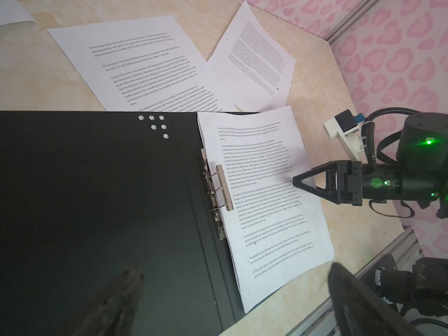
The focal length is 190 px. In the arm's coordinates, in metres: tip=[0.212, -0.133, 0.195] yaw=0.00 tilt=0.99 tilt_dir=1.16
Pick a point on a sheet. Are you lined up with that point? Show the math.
Sheet: pixel (140, 64)
Spot straight below the gripper: (155, 261)
Error right in the picture ≈ -0.064 m
Error up in the picture ≈ 0.273 m
Picture right, in the arm's axes = (cos(yaw), sin(yaw)) = (cos(0.00), sin(0.00)) = (1.000, 0.000)
Picture up, in the arm's axes = (-sin(yaw), cos(yaw)) = (0.000, 1.000)
Move = error right × picture right + error up × picture up = -0.064 × (1.000, 0.000) + 0.273 × (0.000, 1.000) = (-0.064, 0.273) m
Goal = tip + move = (0.212, -0.133) + (-0.064, 0.273) = (0.148, 0.140) m
Length of the move = √((-0.064)² + 0.273²) = 0.280 m
Lined up (within 0.02 m)? 0.280 ≥ 0.02, so no
